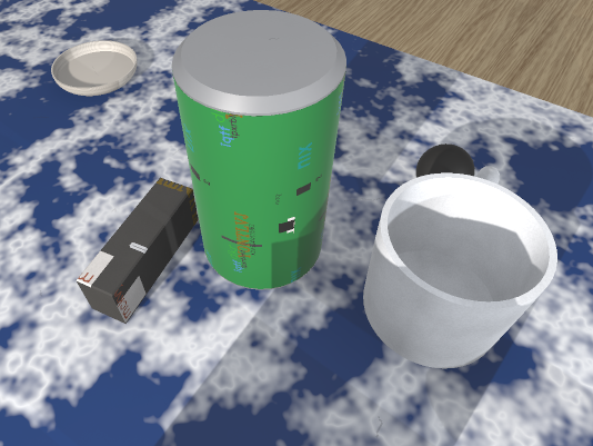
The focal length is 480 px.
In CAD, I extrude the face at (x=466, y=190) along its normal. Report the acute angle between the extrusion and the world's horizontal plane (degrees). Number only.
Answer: 1
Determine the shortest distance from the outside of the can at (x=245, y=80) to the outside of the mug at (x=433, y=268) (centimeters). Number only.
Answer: 2.6
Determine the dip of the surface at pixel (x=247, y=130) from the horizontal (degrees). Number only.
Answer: 90
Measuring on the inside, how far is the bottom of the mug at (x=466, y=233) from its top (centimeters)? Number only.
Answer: 5.5
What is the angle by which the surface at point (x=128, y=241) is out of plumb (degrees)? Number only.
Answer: 90
